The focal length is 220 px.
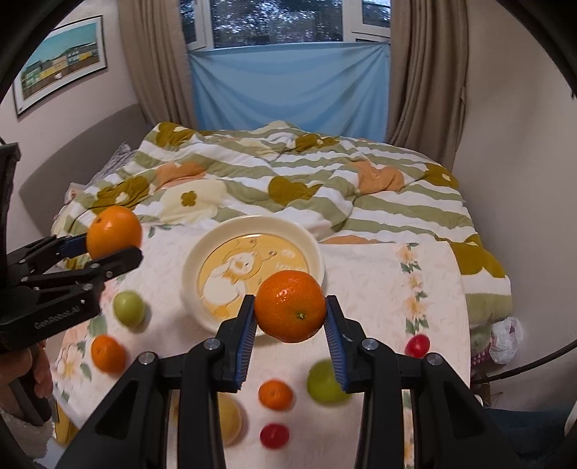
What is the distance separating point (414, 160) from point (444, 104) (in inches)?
18.36

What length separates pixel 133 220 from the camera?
0.15 meters

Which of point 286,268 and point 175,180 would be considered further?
point 175,180

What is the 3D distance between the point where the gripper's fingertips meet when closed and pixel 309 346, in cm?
14.6

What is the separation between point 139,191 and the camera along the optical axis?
2.773 ft

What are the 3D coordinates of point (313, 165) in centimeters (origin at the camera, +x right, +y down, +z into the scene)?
(10.2, -34.5, 89.7)

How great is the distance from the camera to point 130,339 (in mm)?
248

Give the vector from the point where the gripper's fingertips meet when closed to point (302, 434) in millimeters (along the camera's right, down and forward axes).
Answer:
(13, 165, 44)

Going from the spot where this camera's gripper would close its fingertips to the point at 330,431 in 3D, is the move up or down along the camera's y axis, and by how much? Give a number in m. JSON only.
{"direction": "down", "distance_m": 0.162}

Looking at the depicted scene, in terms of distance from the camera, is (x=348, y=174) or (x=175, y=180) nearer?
(x=348, y=174)

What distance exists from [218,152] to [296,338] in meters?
0.95

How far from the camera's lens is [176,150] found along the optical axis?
0.91 m

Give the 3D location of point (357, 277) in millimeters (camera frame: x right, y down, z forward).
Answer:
(99, 45, 308)

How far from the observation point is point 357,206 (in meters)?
0.72

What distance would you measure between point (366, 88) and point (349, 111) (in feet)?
0.68

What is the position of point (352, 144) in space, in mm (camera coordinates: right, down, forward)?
(332, -534, 1035)

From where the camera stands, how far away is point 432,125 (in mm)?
965

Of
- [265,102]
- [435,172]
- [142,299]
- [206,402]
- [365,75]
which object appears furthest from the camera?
[265,102]

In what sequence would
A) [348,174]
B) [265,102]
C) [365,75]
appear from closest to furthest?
1. [348,174]
2. [365,75]
3. [265,102]

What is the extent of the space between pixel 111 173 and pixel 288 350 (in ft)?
4.31

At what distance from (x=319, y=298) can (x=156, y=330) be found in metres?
0.28

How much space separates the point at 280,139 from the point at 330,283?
947 millimetres

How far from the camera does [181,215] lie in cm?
72.8

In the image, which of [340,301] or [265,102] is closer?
[340,301]

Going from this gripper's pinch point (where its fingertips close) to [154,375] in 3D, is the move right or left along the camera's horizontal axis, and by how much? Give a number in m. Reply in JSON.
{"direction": "left", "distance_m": 0.044}

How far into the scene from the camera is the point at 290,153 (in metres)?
1.01

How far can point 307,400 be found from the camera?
201mm
